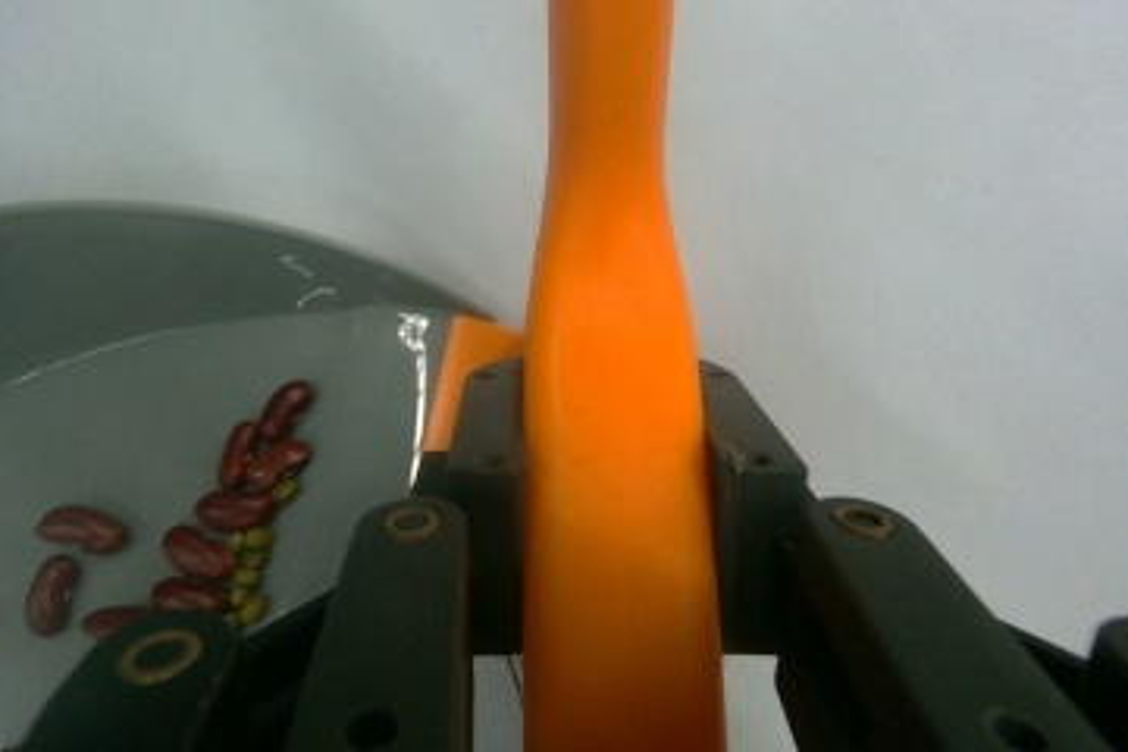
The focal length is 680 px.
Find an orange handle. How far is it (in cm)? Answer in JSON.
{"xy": [621, 631], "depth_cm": 7.4}
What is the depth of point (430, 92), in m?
0.171
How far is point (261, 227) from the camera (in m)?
0.162
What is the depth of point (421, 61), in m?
0.173
